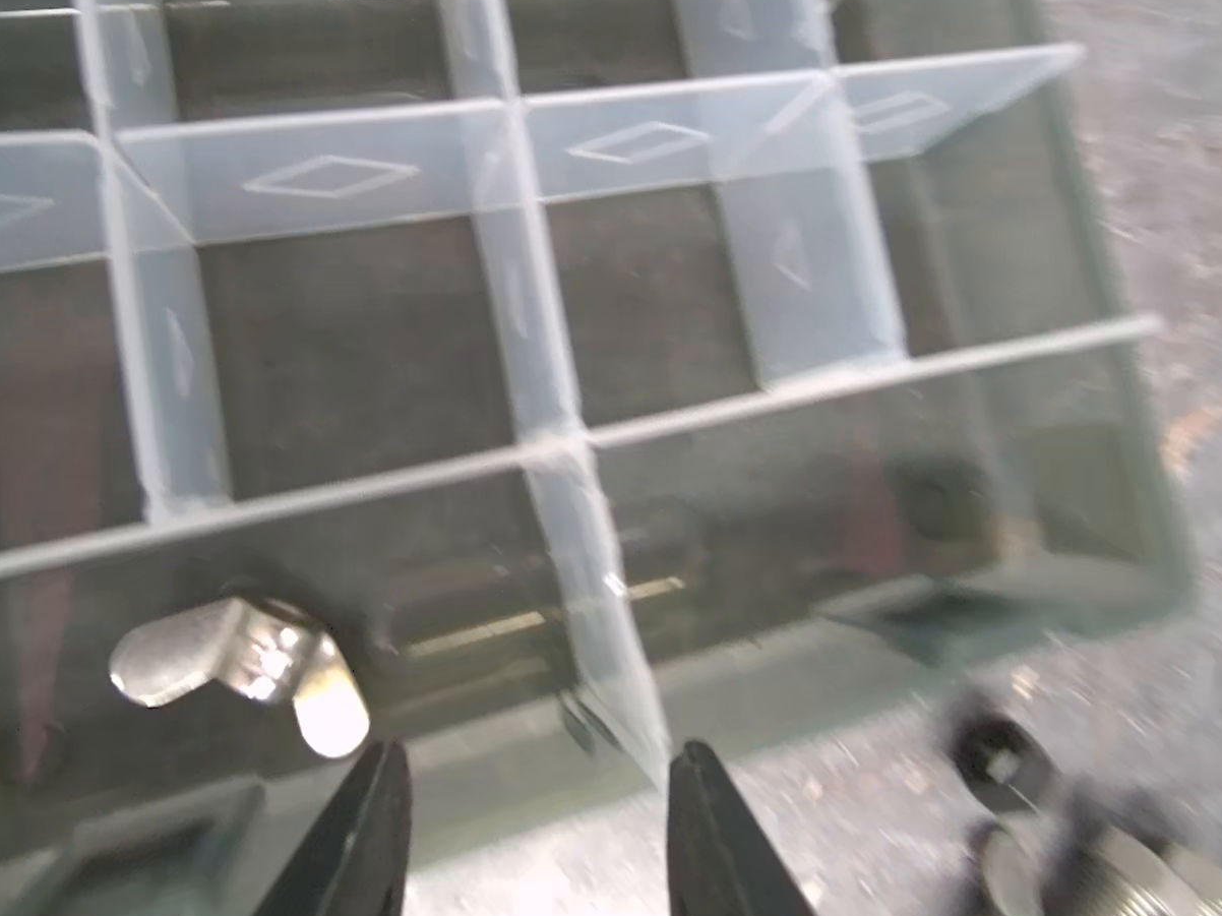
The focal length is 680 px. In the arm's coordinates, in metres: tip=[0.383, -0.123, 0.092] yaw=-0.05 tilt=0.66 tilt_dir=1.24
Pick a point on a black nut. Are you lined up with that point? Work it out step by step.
Black nut: pixel (1003, 767)
Where the gripper would land if it went straight down: (457, 673)
Error right in the image ≈ 0.149 m
Error up in the image ≈ -0.027 m
Image right, in the arm's axes = (cos(yaw), sin(yaw)) = (cos(-0.05), sin(-0.05)) = (0.999, -0.050)
Image up, in the arm's axes = (-sin(yaw), cos(yaw)) = (0.050, 0.999)
Move = error right × image right + error up × image up = 0.149 × (0.999, -0.050) + (-0.027) × (0.050, 0.999) = (0.148, -0.034) m
New position = tip + move = (0.383, -0.123) + (0.148, -0.034) = (0.531, -0.157) m
Distance to move = √(0.148² + (-0.034)²) = 0.152 m
Lined up (within 0.02 m)? 0.152 ≥ 0.02, so no
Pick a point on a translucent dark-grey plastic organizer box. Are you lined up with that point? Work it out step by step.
Translucent dark-grey plastic organizer box: pixel (441, 233)
Where the gripper would land if it went straight down: (457, 673)
Error right in the image ≈ -0.006 m
Error up in the image ≈ 0.106 m
Image right, in the arm's axes = (cos(yaw), sin(yaw)) = (cos(-0.05), sin(-0.05)) = (0.999, -0.050)
Image up, in the arm's axes = (-sin(yaw), cos(yaw)) = (0.050, 0.999)
Move = error right × image right + error up × image up = -0.006 × (0.999, -0.050) + 0.106 × (0.050, 0.999) = (-0.001, 0.106) m
New position = tip + move = (0.383, -0.123) + (-0.001, 0.106) = (0.382, -0.017) m
Distance to move = √((-0.001)² + 0.106²) = 0.106 m
Lined up (within 0.02 m)? 0.106 ≥ 0.02, so no
